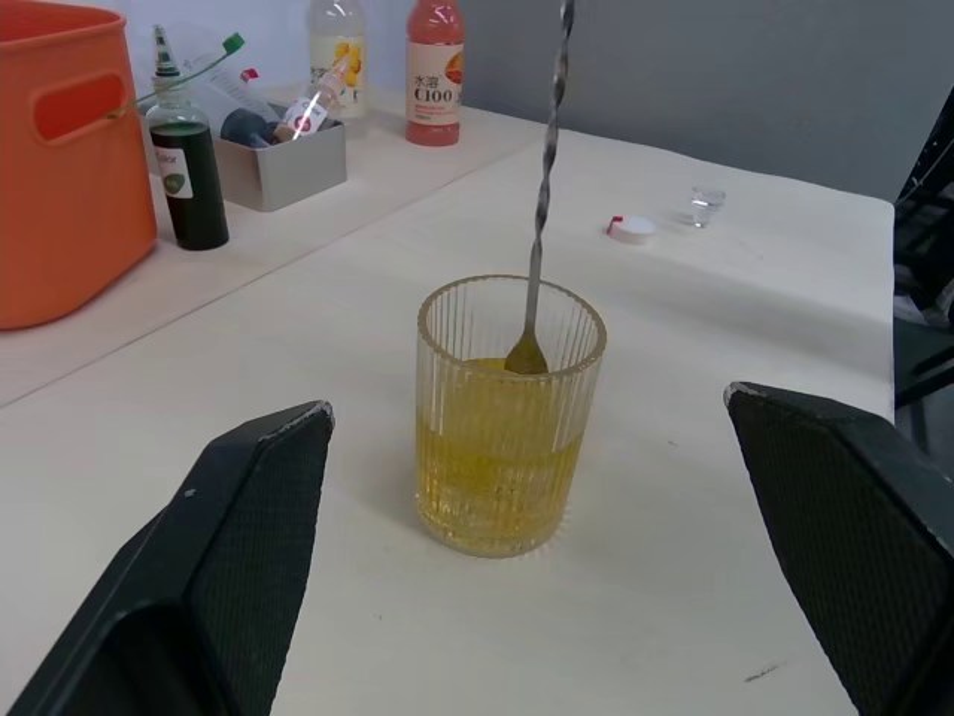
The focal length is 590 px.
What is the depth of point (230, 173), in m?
0.49
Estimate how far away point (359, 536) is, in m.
0.24
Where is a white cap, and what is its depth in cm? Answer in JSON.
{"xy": [631, 230], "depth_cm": 49.1}
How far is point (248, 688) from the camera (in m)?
0.07
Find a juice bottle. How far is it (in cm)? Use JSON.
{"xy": [436, 23], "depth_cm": 60.8}
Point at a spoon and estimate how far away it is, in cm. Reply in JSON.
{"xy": [525, 361], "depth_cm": 24.4}
